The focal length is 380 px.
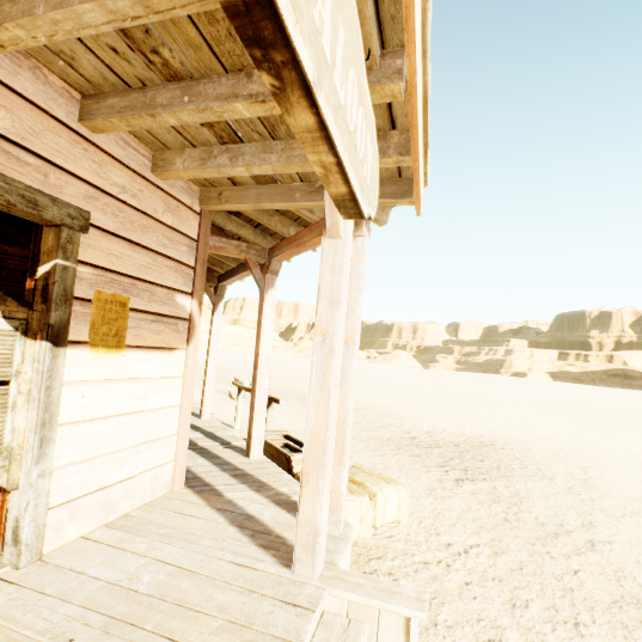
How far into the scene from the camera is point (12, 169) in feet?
6.78

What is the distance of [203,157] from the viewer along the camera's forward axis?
2979mm

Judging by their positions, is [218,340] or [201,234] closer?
[201,234]

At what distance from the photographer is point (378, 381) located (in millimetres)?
32510

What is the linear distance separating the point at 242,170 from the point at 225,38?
3.38ft

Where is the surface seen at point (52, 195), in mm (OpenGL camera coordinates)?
(-1620, 749, -2262)

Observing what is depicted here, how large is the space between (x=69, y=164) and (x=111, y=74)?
599 millimetres

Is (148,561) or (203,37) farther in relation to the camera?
(148,561)

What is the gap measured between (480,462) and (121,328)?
7405 mm

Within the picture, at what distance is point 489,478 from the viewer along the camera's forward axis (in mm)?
6661

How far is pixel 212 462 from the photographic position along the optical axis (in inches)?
182

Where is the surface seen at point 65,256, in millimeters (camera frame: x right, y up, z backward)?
(-1622, 404, -2369)

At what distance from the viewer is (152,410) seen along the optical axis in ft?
10.7

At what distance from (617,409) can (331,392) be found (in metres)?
31.9

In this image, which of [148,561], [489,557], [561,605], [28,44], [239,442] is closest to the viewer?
[28,44]

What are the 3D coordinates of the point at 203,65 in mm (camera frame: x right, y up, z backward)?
(-650, 1399, -2133)

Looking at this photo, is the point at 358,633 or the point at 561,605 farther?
the point at 561,605

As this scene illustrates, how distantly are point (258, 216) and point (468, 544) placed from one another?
424 cm

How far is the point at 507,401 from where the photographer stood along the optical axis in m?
24.8

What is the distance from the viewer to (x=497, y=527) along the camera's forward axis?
460cm

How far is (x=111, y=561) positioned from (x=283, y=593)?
1.13 m

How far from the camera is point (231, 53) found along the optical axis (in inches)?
80.2

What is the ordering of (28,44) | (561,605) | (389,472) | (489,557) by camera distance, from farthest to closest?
(389,472) > (489,557) > (561,605) > (28,44)
